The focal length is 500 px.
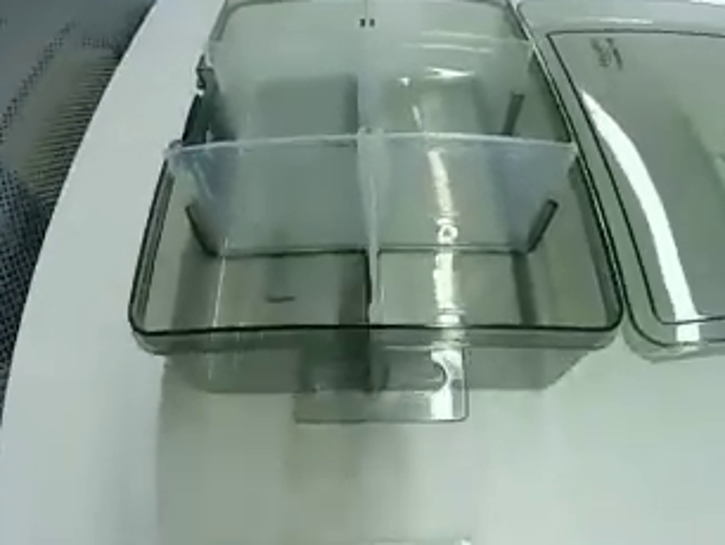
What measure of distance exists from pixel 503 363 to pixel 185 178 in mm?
100

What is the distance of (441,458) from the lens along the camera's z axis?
0.135m

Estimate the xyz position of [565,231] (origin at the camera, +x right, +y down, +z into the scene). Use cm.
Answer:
(5.9, -1.4, 14.0)

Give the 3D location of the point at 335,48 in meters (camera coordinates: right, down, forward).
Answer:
(-0.012, -0.104, 0.214)

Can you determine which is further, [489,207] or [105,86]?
[105,86]

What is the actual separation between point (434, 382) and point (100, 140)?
19.1 cm

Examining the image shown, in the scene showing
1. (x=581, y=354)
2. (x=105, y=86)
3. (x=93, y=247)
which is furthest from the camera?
(x=105, y=86)

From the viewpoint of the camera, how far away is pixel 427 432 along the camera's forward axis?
13.9 cm

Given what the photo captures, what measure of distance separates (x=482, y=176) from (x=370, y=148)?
0.033m

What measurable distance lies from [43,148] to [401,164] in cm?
20.7

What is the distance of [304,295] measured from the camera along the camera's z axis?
0.534 feet

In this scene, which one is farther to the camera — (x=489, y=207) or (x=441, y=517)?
(x=489, y=207)

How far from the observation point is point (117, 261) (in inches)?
6.88

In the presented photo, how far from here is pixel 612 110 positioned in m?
0.161

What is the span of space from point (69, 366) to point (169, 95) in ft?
0.467

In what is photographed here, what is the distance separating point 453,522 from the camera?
0.409ft

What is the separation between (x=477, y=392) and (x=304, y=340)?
0.065m

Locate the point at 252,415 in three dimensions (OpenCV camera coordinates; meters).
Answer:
(-0.033, 0.042, 0.142)

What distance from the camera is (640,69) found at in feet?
0.556

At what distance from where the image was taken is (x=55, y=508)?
12.6 centimetres

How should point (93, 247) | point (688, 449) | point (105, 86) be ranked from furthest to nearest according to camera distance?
point (105, 86), point (93, 247), point (688, 449)

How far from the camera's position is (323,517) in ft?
0.414
